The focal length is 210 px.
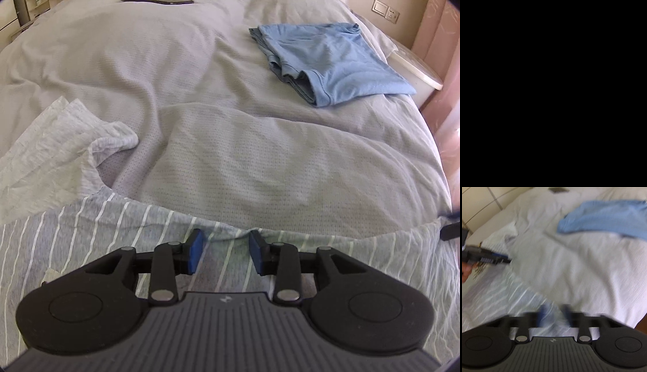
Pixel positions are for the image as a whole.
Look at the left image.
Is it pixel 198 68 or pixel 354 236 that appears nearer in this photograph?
pixel 354 236

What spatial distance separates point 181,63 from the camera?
0.244 m

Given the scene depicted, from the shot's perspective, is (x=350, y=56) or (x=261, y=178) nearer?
(x=261, y=178)

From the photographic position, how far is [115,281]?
0.063 metres

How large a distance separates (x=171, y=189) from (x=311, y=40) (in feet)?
1.117

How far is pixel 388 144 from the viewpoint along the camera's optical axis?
0.191 meters

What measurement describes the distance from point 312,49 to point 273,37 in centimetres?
7.5

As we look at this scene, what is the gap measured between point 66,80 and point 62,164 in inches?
7.03

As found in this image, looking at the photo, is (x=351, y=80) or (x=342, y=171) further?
(x=351, y=80)

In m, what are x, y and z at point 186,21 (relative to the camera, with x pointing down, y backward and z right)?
(-0.254, -0.255, -0.063)

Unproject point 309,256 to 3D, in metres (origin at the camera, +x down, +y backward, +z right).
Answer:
(0.034, -0.088, 0.038)

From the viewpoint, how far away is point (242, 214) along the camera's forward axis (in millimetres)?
142

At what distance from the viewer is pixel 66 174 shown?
0.492 feet

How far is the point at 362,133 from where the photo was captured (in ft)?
0.667

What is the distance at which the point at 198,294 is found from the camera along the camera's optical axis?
0.061m

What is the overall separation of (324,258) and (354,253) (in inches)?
2.12

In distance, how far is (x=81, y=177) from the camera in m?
0.151
